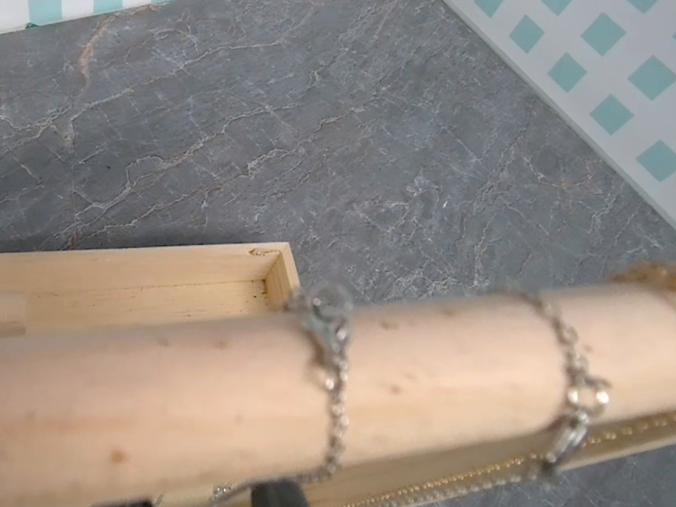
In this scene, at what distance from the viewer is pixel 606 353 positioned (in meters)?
0.085

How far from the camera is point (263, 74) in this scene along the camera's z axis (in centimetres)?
45.3

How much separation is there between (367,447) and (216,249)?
25.3cm

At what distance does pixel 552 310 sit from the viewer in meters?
0.086

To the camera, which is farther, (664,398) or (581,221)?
(581,221)

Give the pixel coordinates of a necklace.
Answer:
(331, 388)

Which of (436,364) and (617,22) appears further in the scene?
(617,22)

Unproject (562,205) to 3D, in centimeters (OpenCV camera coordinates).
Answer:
(17.8, -4.2, 51.7)

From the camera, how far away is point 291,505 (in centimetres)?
8.3

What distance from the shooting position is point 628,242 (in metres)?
0.526

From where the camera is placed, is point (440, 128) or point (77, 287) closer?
point (77, 287)

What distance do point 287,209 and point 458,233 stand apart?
13.9 centimetres

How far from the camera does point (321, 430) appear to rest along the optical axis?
66 mm

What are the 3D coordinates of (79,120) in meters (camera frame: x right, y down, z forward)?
(-0.191, -0.092, 0.351)

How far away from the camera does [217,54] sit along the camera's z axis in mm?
441

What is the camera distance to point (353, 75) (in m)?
0.502

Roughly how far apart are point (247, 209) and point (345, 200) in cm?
8.1

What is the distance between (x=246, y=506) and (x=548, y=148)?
41.7cm
